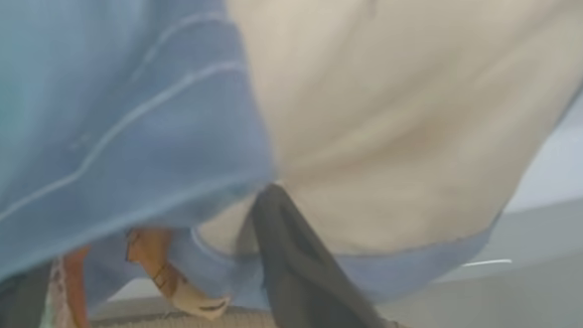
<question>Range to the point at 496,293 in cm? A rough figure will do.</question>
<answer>49 centimetres</answer>
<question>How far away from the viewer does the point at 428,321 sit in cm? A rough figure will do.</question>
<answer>45 centimetres</answer>
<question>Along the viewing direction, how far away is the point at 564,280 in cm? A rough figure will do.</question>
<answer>53 centimetres</answer>
